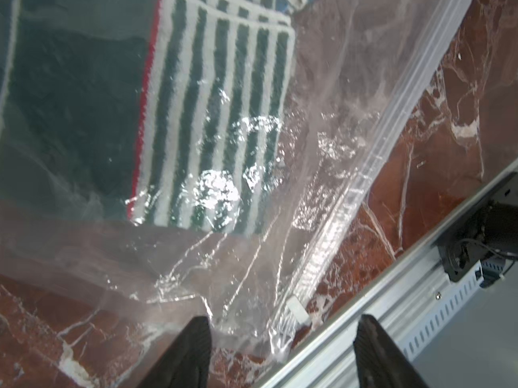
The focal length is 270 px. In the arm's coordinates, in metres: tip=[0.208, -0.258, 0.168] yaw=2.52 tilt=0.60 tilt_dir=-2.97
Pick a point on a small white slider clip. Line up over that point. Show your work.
Small white slider clip: pixel (297, 309)
Going straight down, the gripper lands at: (207, 230)
Error right in the picture ≈ 0.091 m
Error up in the picture ≈ -0.090 m
Picture right, in the arm's axes = (cos(yaw), sin(yaw)) = (cos(2.52), sin(2.52)) = (-0.813, 0.582)
Picture up, in the arm's axes = (-sin(yaw), cos(yaw)) = (-0.582, -0.813)
Move = error right × picture right + error up × picture up = 0.091 × (-0.813, 0.582) + (-0.090) × (-0.582, -0.813) = (-0.022, 0.126) m
Target = tip + move = (0.208, -0.258) + (-0.022, 0.126) = (0.186, -0.132) m
Length of the move = √((-0.022)² + 0.126²) = 0.128 m
Already lined up (within 0.02 m)? 0.128 ≥ 0.02, so no
